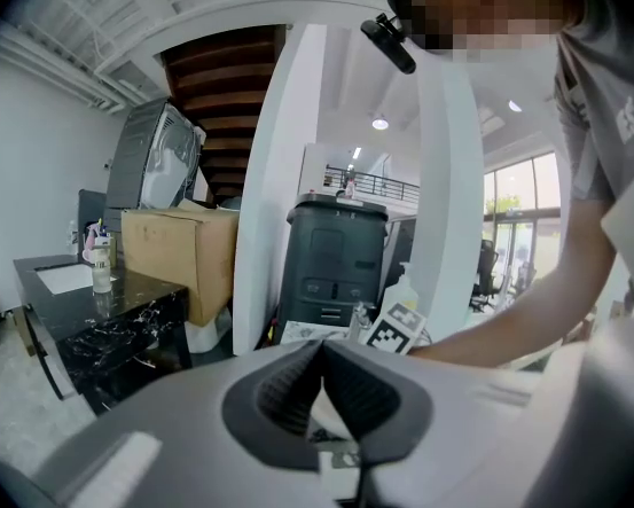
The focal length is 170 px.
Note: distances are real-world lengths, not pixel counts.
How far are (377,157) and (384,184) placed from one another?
0.981 metres

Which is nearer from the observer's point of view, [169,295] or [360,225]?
[169,295]

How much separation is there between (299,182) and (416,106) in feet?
16.443

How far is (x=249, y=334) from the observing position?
84.0 cm

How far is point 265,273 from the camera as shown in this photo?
1.026 meters

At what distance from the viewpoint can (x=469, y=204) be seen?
55.8cm

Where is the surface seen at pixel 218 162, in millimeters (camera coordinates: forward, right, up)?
(2010, -1345, 1254)

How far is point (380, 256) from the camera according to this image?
94.7 centimetres

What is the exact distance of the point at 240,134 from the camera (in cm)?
171.3

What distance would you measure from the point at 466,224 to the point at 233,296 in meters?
1.165

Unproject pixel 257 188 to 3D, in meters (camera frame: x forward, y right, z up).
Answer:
(0.768, -0.283, 0.311)

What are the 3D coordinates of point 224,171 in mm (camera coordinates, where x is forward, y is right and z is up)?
(2176, -1337, 1192)

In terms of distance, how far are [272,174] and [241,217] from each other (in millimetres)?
292

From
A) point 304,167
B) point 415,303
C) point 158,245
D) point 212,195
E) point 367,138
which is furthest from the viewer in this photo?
point 367,138

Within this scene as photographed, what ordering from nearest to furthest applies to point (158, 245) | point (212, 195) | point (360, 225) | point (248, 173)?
point (158, 245)
point (248, 173)
point (360, 225)
point (212, 195)

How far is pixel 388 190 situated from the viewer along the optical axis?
5663 millimetres

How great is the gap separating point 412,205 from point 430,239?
19.871 feet

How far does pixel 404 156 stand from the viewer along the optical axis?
5148mm

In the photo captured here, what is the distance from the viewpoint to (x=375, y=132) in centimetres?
484.5

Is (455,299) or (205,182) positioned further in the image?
(205,182)

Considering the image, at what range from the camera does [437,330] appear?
614 mm

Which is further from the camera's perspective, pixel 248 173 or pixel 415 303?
pixel 248 173

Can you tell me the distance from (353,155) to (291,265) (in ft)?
19.507
